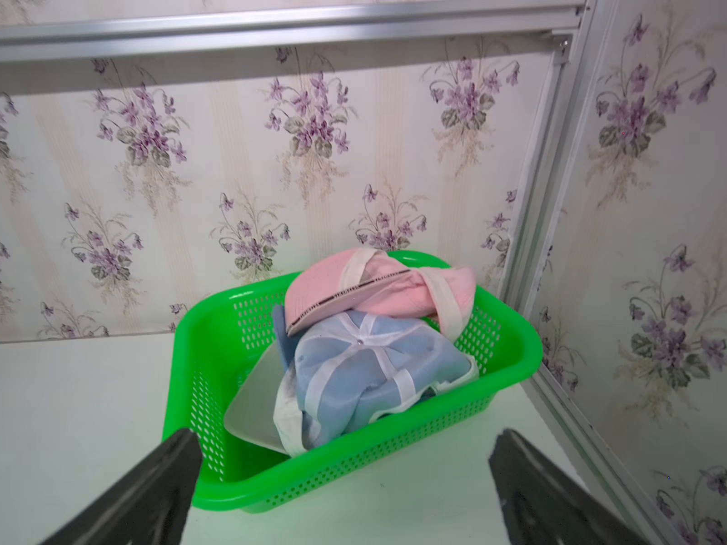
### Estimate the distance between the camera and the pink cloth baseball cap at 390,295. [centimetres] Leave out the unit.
33.5

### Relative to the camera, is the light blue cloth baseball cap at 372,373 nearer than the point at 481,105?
Yes

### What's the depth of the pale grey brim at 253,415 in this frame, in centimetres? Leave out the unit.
34.4

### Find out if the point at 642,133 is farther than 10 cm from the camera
Yes

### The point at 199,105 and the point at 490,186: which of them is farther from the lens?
point at 490,186

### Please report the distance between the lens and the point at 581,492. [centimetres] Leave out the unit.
6.7

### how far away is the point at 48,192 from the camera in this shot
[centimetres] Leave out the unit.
41.1

